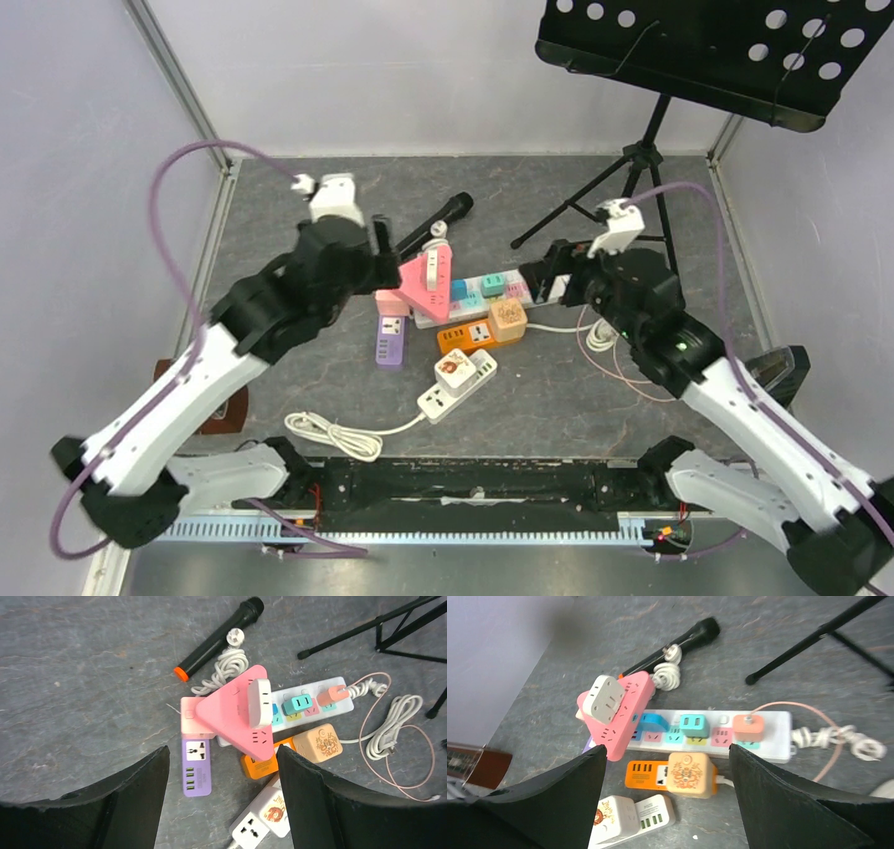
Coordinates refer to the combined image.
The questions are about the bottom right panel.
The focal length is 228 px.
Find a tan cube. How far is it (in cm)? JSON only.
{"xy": [690, 774], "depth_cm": 30.7}
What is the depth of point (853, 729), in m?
0.322
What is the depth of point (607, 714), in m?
0.338
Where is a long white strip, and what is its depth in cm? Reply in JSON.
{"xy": [776, 734], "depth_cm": 34.5}
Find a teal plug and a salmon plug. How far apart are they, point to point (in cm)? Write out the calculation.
Teal plug: at (693, 725), depth: about 35.0 cm
Salmon plug: at (748, 728), depth: about 32.2 cm
Difference in the image plane: about 7.4 cm
Depth difference = 35.0 - 32.2 = 2.8 cm
Straight-line distance = sqrt(difference in the image plane^2 + depth difference^2) = sqrt(7.4^2 + 2.8^2) = 7.9 cm
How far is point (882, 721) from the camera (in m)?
0.330
